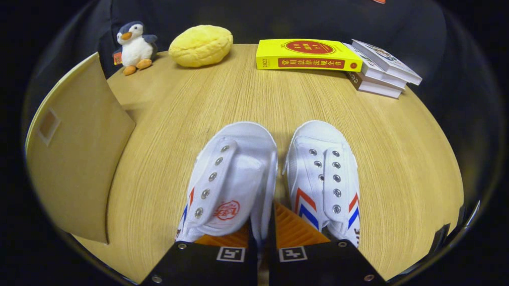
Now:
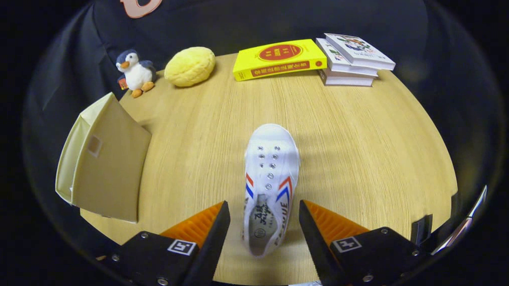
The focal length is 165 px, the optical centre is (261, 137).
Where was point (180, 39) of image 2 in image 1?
[194, 20]
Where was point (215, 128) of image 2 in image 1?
[230, 120]
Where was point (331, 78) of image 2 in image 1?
[364, 83]
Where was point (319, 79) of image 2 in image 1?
[349, 82]
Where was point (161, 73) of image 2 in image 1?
[163, 53]
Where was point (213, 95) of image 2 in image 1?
[227, 80]
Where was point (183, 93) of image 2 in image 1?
[186, 74]
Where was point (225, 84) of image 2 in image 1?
[243, 71]
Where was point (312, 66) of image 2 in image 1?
[346, 66]
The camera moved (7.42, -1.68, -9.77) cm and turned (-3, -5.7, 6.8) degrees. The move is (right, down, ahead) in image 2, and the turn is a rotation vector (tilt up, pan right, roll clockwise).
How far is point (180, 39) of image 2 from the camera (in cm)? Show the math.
Match in image 1: (194, 20)
Lens distortion: too large to triangulate
Depth by eye ≈ 55.4 cm
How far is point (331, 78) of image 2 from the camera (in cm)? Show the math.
Match in image 1: (364, 83)
Lens distortion: too large to triangulate
Depth by eye ≈ 38.2 cm
